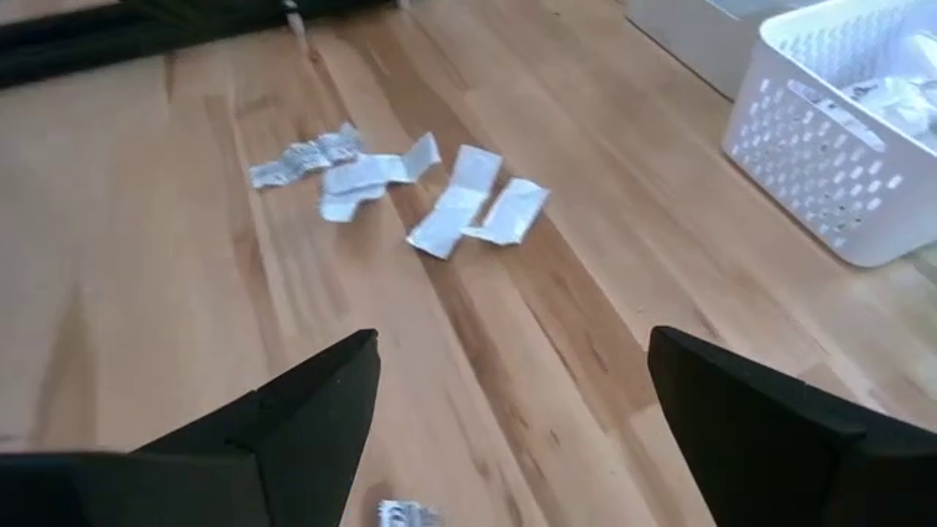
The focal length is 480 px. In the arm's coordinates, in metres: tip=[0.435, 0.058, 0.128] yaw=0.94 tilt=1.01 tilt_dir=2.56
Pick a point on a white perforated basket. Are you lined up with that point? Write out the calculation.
White perforated basket: at (854, 183)
Where the gripper would land if it went straight down: (524, 484)
Offset right in the image ≈ 0.185 m
Offset up in the image ≈ 0.139 m
Image right, in the arm's axes = (cos(yaw), sin(yaw)) = (cos(0.94), sin(0.94)) = (0.590, 0.808)
Image up, in the arm's axes = (-sin(yaw), cos(yaw)) = (-0.808, 0.590)
Move = offset right × image right + offset up × image up = 0.185 × (0.590, 0.808) + 0.139 × (-0.808, 0.590) = (-0.003, 0.231) m
Target = tip + move = (0.435, 0.058) + (-0.003, 0.231) = (0.432, 0.289) m
Distance to move = √((-0.003)² + 0.231²) = 0.231 m
Lined up (within 0.02 m)? 0.231 ≥ 0.02, so no
